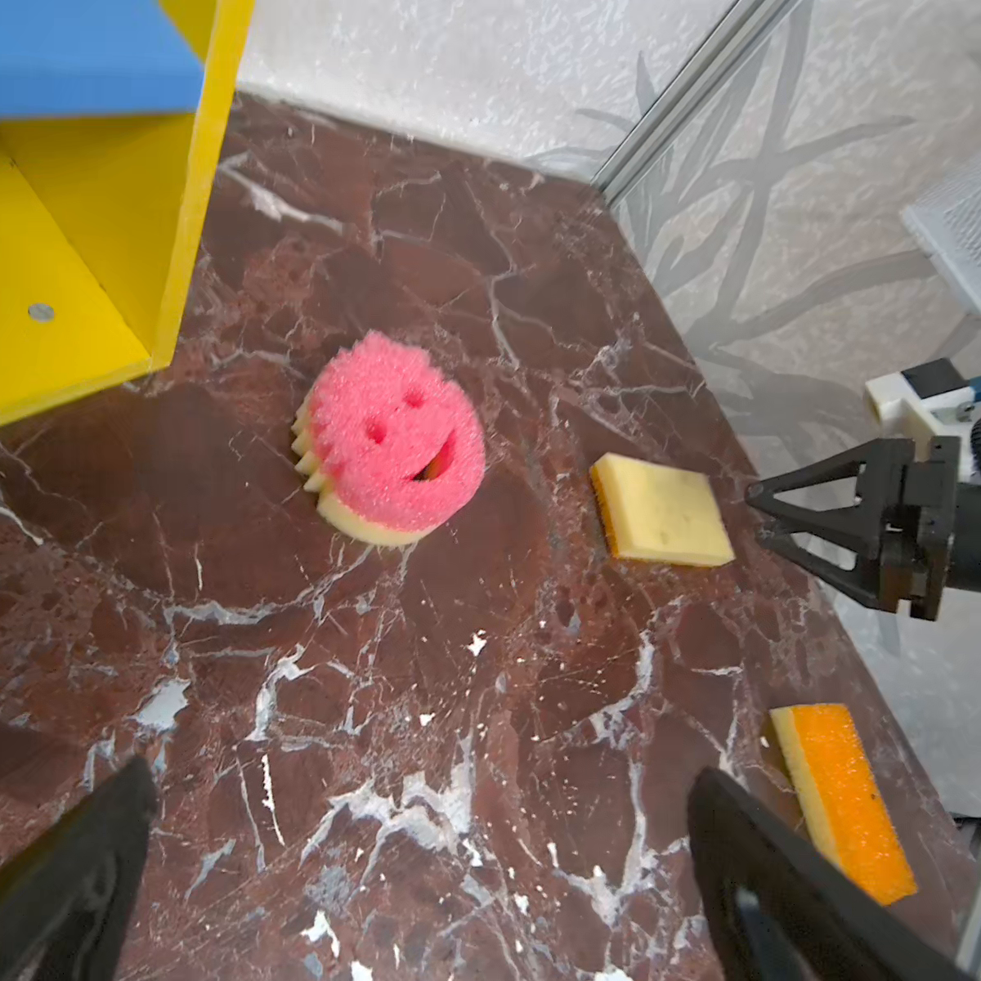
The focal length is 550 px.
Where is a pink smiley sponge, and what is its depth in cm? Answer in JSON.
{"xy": [390, 444], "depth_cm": 28.1}
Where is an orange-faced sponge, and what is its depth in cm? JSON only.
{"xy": [831, 774], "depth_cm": 37.7}
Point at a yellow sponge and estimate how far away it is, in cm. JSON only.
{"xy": [657, 502], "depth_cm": 40.6}
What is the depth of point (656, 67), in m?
0.583
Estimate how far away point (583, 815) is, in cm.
29.1
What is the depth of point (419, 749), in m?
0.262
